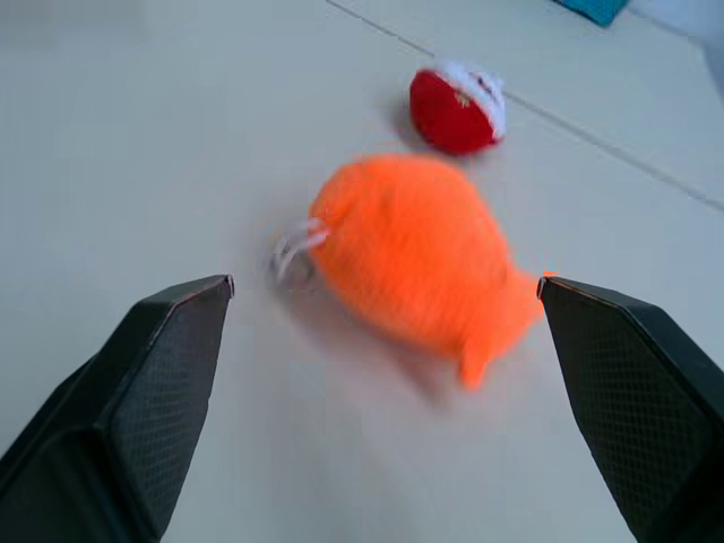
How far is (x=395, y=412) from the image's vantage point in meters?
0.157

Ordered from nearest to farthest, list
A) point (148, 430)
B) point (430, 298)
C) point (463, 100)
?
point (148, 430) → point (430, 298) → point (463, 100)

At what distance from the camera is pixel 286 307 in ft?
0.547

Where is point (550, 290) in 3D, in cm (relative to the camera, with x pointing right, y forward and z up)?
(4.4, 10.0, -0.4)

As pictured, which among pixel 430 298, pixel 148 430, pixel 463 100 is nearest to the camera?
pixel 148 430

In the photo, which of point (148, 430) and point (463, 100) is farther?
point (463, 100)

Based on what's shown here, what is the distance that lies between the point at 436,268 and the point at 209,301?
80mm

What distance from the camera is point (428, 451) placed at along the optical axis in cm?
15.1

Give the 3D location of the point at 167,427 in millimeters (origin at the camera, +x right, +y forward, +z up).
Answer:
(-29, 68, -24)

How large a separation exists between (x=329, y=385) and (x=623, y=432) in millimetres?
101

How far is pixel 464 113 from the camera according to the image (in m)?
0.230

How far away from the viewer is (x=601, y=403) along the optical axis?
0.076 metres

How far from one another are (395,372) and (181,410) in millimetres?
104

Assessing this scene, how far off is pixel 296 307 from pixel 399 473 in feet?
0.223

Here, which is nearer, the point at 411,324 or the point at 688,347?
the point at 688,347

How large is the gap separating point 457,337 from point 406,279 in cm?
2.6

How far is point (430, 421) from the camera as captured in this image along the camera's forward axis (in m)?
0.158

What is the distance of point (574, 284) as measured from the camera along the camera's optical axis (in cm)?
9.3

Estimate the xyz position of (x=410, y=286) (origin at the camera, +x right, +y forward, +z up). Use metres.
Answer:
(0.018, 0.145, -0.005)

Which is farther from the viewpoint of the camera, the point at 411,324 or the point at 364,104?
the point at 364,104

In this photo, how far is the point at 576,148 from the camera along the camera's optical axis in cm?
30.1

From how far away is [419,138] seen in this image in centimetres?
25.9

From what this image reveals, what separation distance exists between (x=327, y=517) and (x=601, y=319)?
0.095 m
